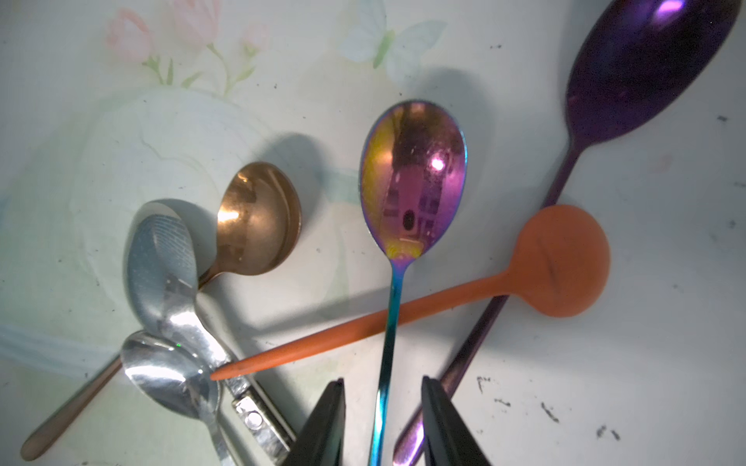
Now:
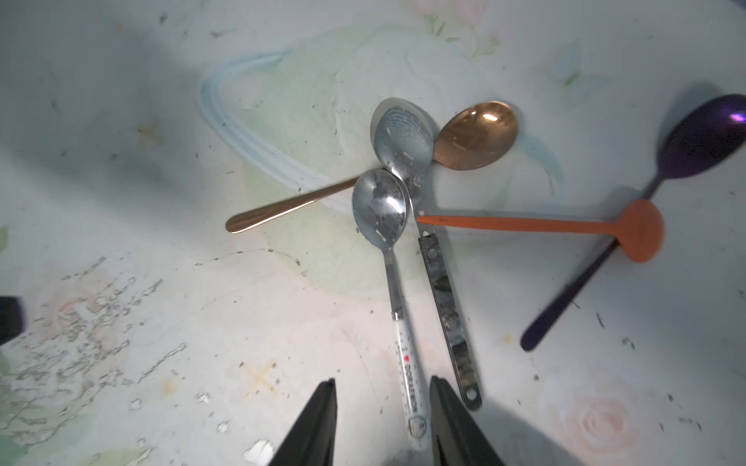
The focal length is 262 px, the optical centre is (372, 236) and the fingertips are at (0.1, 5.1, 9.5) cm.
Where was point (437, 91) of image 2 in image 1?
[198, 166]
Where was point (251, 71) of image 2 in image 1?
out of view
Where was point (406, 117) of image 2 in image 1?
[163, 227]
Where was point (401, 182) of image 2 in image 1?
[176, 336]
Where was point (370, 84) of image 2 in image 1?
[113, 199]
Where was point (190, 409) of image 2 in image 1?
out of view
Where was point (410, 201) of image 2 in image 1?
[196, 358]
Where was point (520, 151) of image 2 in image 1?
[340, 202]
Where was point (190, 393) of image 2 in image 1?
out of view
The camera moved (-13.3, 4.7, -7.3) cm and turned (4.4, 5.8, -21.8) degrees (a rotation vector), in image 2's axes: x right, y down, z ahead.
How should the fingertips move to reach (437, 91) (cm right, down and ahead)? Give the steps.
Match in image 1: (198, 166)
Lens distortion: small
With the camera's turn undone = (198, 166) rotated by (-4.4, -5.8, 21.8) degrees = (201, 116)
Disparity in x = 201 - 437 = -236 px
Pixels from centre = 201 - 372 = -171 px
Depth = (focal length * move right - pixels from centre * move ahead) / disparity = (262 * (-13.3) - (-171) * (-7.3)) / (-236) = (-3484.6 - 1248.3) / (-236) = -4732.9 / (-236) = 20.1 cm
Right of the camera ≈ 5.0 cm
Down from the camera ≈ -10.5 cm
From the fingertips = (right, down, depth) - fingertips = (5.0, -10.5, 20.1) - (0.1, 5.1, 9.5) = (4.9, -15.6, 10.6) cm
Between the fingers? no
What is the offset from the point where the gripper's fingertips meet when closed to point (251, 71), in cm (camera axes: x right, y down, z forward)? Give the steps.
Match in image 1: out of view, so can't triangulate
Depth by eye ≈ 20.1 cm
Right of the camera ≈ -9.3 cm
Down from the camera ≈ -11.9 cm
From the fingertips = (right, down, depth) - fingertips = (-9.3, -11.9, 20.1) - (0.1, 5.1, 9.5) = (-9.4, -17.0, 10.6) cm
Between the fingers? no
